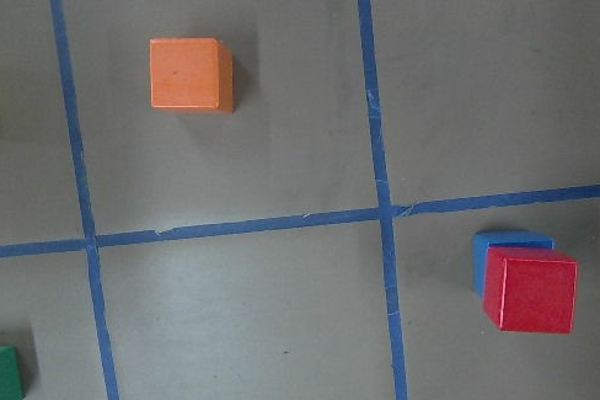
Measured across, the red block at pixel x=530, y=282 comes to 5.9cm.
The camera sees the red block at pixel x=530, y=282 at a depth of 36.8cm.
